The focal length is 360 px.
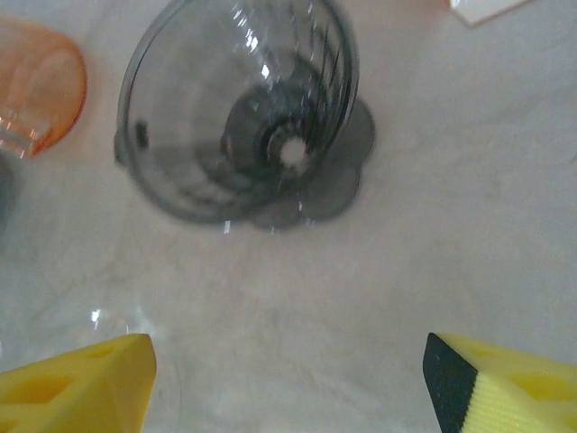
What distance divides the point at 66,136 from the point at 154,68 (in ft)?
0.591

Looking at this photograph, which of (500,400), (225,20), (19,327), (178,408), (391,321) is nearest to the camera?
(500,400)

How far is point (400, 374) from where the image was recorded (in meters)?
0.176

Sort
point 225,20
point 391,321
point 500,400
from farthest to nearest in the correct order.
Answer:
point 391,321
point 225,20
point 500,400

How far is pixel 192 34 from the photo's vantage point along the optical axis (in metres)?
0.157

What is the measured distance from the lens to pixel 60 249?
11.03 inches

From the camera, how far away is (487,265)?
167 mm

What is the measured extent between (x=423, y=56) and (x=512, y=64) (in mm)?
43

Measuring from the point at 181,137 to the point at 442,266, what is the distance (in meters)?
0.143

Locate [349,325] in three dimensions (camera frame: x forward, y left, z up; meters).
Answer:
(0.189, -0.035, -0.057)

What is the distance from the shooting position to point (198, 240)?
0.759 feet

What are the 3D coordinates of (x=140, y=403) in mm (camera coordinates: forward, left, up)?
(86, 35, -45)

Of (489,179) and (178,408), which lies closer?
(489,179)

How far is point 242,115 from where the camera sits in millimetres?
192

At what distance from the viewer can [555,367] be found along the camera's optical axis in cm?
7.0

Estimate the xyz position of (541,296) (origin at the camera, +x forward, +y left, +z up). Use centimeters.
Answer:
(15.8, -11.6, -3.5)

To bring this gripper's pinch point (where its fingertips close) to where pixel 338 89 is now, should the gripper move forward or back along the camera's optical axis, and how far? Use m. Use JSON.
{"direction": "forward", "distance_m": 0.034}

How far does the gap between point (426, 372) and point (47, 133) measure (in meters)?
0.294

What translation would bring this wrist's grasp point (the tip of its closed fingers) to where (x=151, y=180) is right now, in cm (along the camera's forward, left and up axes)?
(5.7, 5.8, 5.1)

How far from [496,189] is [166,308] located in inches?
8.10

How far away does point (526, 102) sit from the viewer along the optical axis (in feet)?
0.552

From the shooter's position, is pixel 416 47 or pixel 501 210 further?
pixel 416 47

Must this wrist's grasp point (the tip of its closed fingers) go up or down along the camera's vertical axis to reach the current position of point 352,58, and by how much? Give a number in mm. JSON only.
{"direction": "up", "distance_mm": 89}

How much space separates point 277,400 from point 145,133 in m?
0.158

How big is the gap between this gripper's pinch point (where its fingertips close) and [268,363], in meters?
0.121

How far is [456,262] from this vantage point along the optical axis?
17.2 cm

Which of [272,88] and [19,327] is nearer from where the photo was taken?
[272,88]
